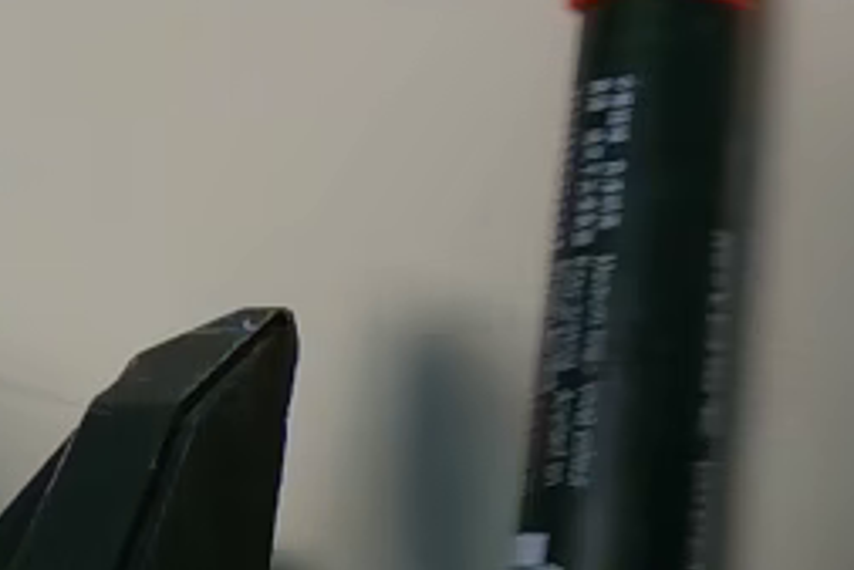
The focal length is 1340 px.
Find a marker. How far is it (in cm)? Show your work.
Pixel: (609, 558)
Edges: (547, 303), (728, 323)
Span in the image = √((728 - 547)² + (323 - 303)²) = 182 px
Physical span ≈ 1.7 cm
Depth = focal length · physical span / span in the image = 1340 · 1.7 / 182 = 12.5 cm
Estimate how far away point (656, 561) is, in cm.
11.5
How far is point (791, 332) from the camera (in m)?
0.133
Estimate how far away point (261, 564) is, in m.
0.109
